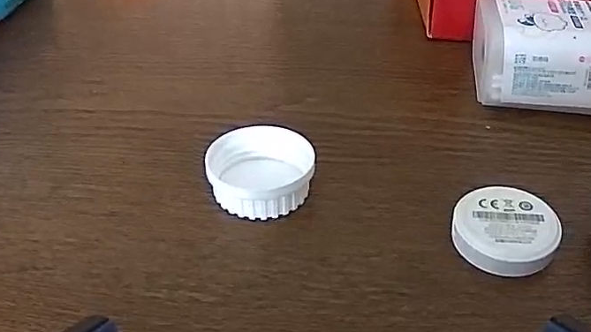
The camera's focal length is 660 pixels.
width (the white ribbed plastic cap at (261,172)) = 4.1 cm
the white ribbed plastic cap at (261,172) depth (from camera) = 24.4 cm
